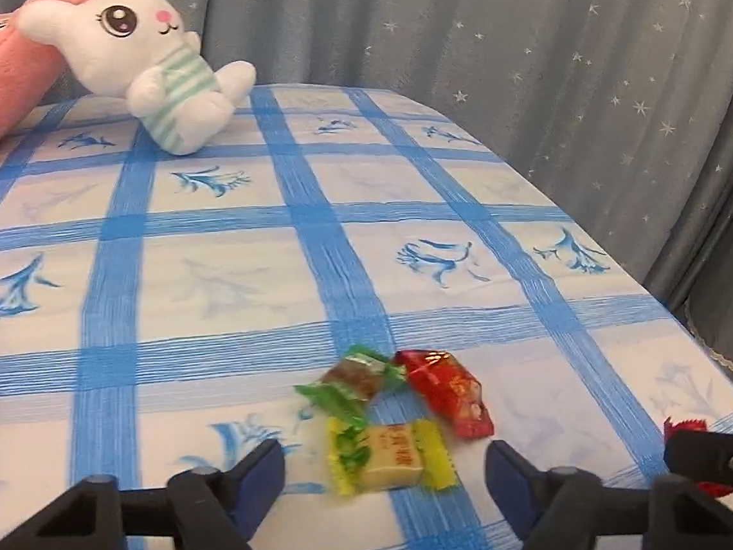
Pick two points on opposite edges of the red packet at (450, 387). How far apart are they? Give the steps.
Real span: about 2.2 cm
Edge pixels: (428, 407), (469, 372)
Span in the image = sqrt((469 - 428)^2 + (407 - 372)^2) = 54 px
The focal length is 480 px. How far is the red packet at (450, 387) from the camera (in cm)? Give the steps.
Depth = focal length * real span / span in the image = 480 * 2.2 / 54 = 19.6 cm
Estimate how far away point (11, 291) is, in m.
0.192
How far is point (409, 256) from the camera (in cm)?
27.8
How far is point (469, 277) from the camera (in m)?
0.273
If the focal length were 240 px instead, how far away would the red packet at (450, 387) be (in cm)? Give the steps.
Depth = focal length * real span / span in the image = 240 * 2.2 / 54 = 9.8 cm
